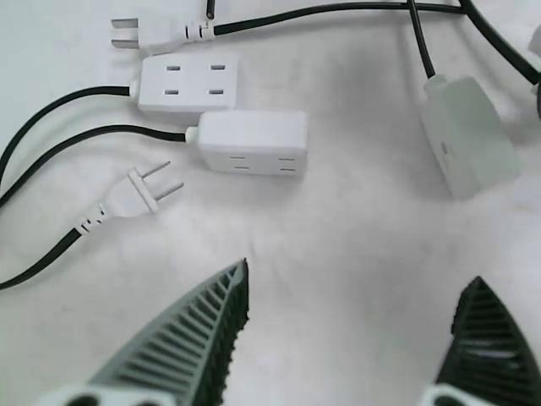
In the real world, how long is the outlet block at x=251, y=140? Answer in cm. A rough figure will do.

About 5 centimetres, I think.

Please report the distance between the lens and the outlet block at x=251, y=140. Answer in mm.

That's 154 millimetres.

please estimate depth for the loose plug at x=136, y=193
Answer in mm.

171 millimetres.

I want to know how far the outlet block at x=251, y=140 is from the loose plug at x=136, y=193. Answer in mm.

Close to 58 millimetres.

